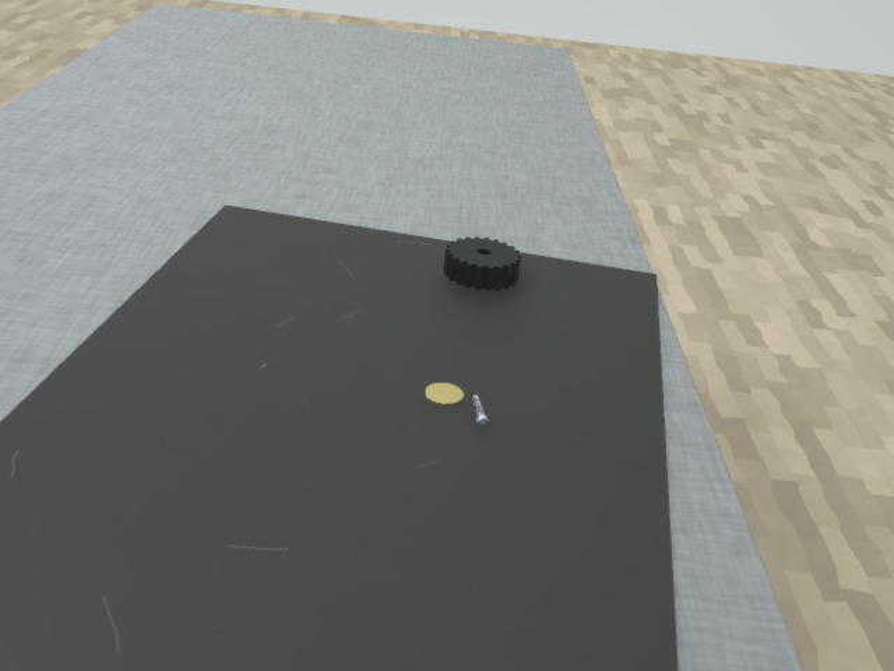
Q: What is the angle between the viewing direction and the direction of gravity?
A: around 62°
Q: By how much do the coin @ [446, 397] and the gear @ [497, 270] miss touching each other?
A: around 13.8 cm
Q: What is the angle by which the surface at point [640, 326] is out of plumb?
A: around 90°
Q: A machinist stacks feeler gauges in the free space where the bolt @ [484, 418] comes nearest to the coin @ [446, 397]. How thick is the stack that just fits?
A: around 0.6 cm
